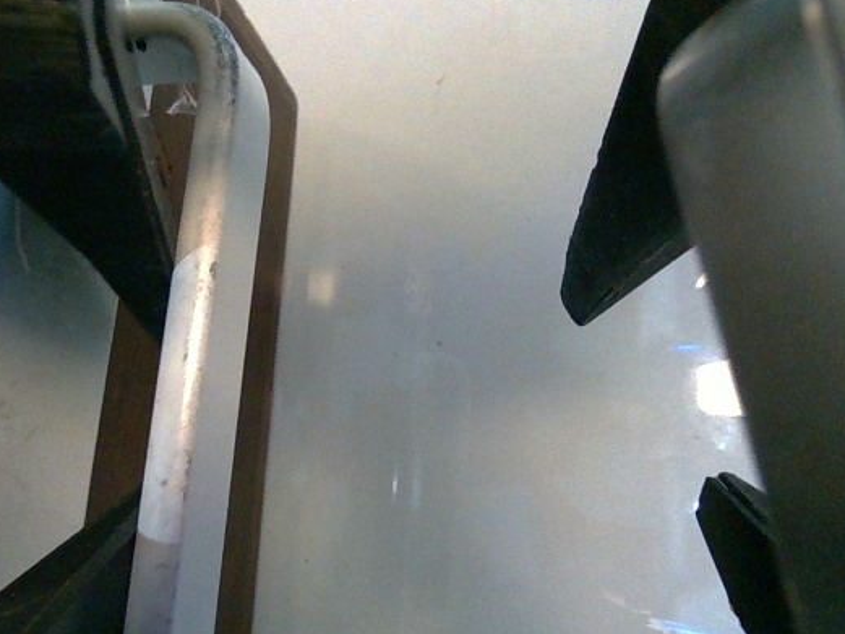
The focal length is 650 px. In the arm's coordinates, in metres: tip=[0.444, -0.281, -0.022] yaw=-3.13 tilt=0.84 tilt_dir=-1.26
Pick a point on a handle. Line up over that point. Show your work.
Handle: at (185, 385)
Where the gripper would land: (517, 521)
Offset right in the image ≈ -0.027 m
Offset up in the image ≈ 0.012 m
Image right, in the arm's axes = (cos(yaw), sin(yaw)) = (cos(-3.13), sin(-3.13)) = (-1.000, -0.012)
Image up, in the arm's axes = (-sin(yaw), cos(yaw)) = (0.012, -1.000)
Move = offset right × image right + offset up × image up = -0.027 × (-1.000, -0.012) + 0.012 × (0.012, -1.000) = (0.027, -0.012) m
New position = tip + move = (0.444, -0.281) + (0.027, -0.012) = (0.471, -0.293) m
Length of the move = √(0.027² + (-0.012)²) = 0.030 m
Lined up already (within 0.02 m)? 0.030 ≥ 0.02, so no
